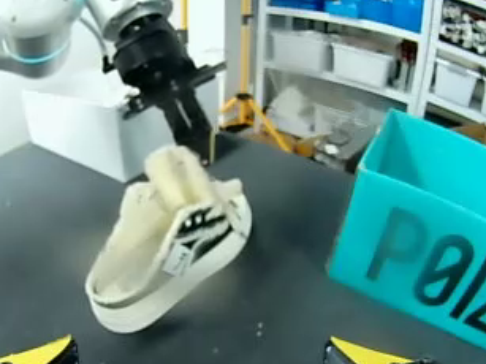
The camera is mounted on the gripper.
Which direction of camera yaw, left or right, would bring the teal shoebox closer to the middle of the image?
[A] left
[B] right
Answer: B
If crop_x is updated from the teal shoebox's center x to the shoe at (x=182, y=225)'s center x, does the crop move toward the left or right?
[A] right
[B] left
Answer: B
